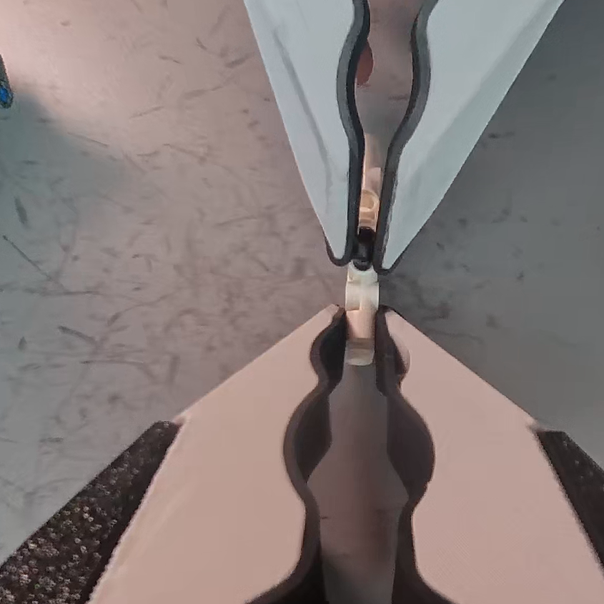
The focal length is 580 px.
closest between the point at [108, 601] and the desk at [62, 225]:
The point at [108, 601].
closest between the point at [391, 134] and the point at [545, 495]:
The point at [545, 495].
lens-to-point at [592, 263] distance:
16.4 centimeters.
foreground pick, the point at [267, 595] vs the point at [597, 392]:
The point at [267, 595].
